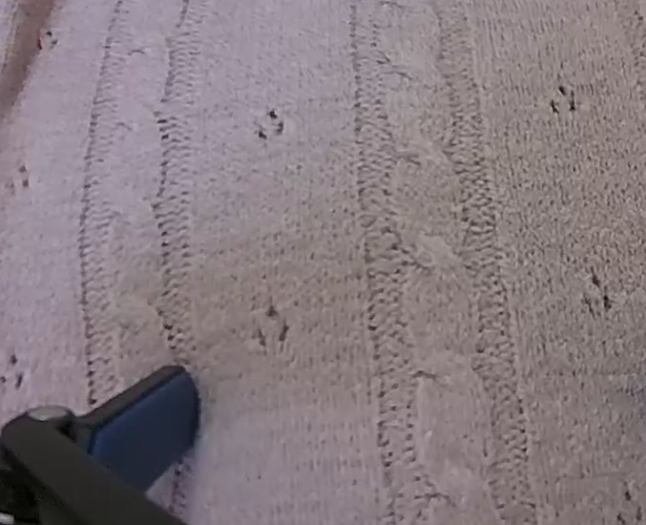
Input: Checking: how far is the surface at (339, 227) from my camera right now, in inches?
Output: 6.2 inches
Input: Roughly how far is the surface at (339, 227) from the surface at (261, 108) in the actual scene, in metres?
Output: 0.041 metres
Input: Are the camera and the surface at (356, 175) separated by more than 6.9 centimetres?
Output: Yep
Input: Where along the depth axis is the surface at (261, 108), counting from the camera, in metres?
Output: 0.176 metres
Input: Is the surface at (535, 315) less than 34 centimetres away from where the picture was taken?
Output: Yep
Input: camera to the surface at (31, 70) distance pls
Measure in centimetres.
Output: 19.8 centimetres
